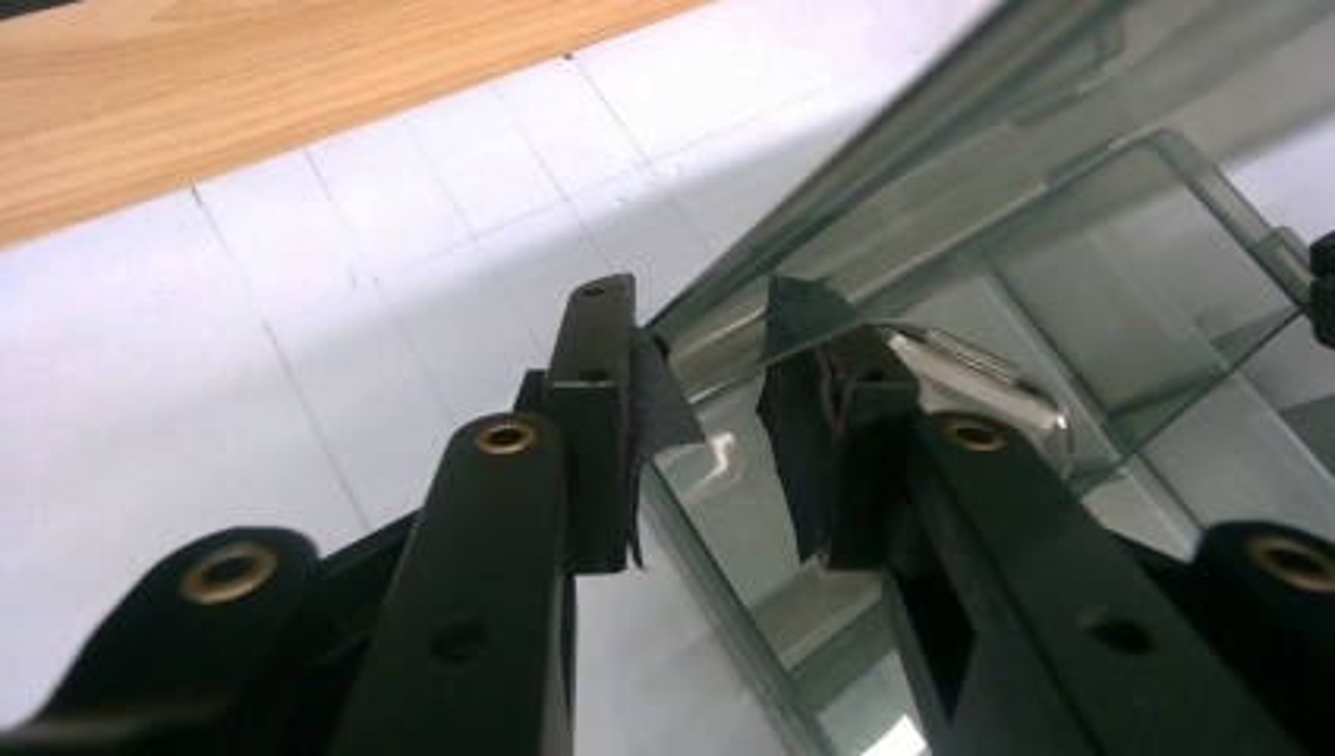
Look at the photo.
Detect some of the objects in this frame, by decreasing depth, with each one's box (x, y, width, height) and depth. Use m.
- wooden board: [0, 0, 702, 249]; 0.217 m
- silver metal object: [875, 321, 199, 155]; 0.165 m

